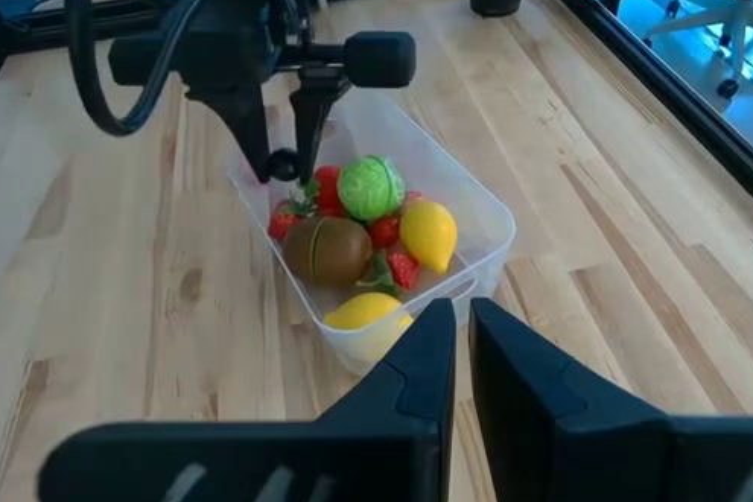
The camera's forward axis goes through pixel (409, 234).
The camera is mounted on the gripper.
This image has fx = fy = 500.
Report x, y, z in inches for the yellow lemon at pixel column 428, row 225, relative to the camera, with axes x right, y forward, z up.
(0.2, 13.0, 0.2)
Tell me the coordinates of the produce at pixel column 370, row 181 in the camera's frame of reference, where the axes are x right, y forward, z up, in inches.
(-1.4, 14.5, 1.5)
